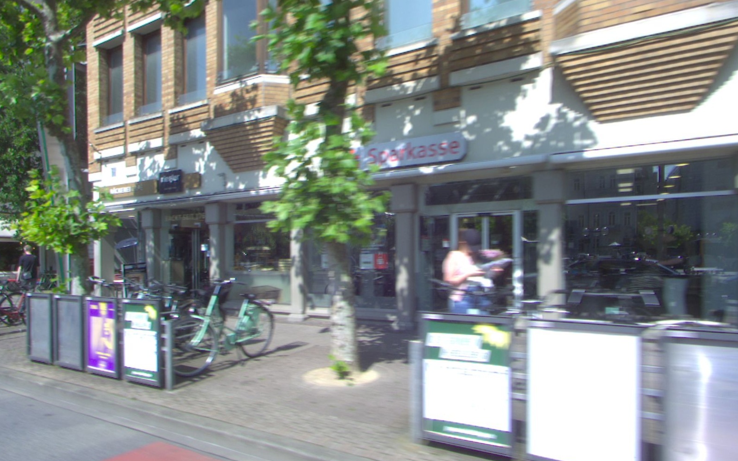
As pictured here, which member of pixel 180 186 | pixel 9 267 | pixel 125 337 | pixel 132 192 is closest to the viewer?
pixel 125 337

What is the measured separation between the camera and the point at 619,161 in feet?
22.8

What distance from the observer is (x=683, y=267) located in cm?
821

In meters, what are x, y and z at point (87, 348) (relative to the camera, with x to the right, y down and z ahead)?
(-3.58, 1.44, 5.56)

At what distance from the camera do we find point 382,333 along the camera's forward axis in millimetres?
8220

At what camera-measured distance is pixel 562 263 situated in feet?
24.2

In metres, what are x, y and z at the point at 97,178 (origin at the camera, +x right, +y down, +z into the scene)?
(-8.12, -1.50, 13.39)

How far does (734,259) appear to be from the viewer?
291 inches

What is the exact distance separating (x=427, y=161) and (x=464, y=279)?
369 centimetres

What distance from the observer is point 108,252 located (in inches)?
529

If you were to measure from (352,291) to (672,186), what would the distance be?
1043 cm

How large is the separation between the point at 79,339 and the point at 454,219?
21.7 feet

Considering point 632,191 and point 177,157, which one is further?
point 632,191

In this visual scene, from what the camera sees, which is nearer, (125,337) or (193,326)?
(125,337)

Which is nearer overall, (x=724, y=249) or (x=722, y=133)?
(x=722, y=133)

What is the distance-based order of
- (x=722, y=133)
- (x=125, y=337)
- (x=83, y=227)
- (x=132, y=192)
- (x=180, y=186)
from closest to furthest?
1. (x=125, y=337)
2. (x=722, y=133)
3. (x=83, y=227)
4. (x=180, y=186)
5. (x=132, y=192)

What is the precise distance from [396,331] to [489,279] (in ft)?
11.9

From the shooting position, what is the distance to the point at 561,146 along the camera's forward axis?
287 inches

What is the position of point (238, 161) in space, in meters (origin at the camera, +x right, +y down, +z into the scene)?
(-3.01, -1.51, 10.44)

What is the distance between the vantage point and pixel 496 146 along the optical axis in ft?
25.6

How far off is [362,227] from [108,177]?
452 inches

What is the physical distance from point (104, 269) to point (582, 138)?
42.5 ft

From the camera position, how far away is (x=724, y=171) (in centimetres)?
756
